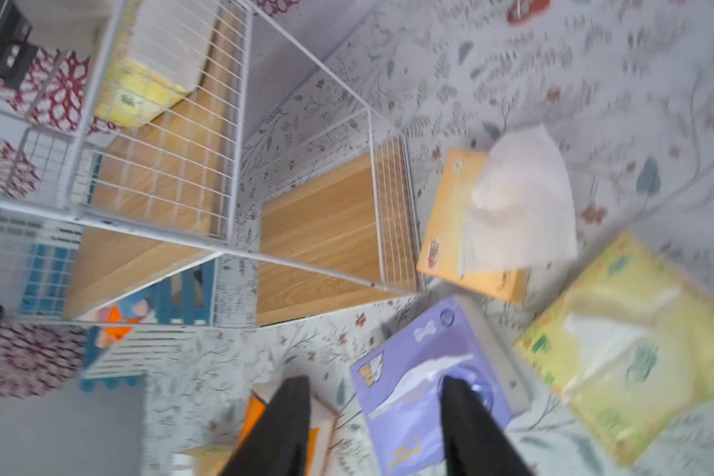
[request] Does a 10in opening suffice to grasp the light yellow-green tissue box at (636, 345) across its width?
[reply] yes
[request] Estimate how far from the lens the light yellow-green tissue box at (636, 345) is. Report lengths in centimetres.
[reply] ~23.3cm
